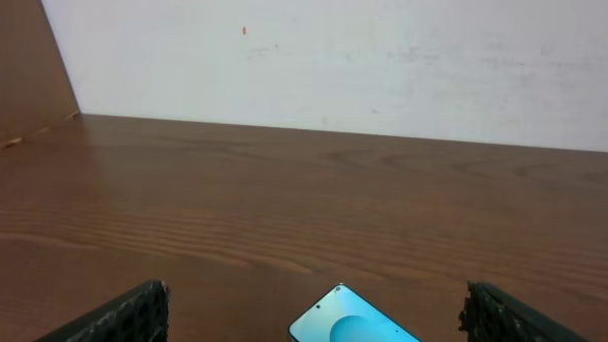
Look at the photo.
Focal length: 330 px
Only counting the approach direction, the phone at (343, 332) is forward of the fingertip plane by 111 mm.
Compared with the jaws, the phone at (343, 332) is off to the right.
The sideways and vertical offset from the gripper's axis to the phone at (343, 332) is 23 mm right and 146 mm down.
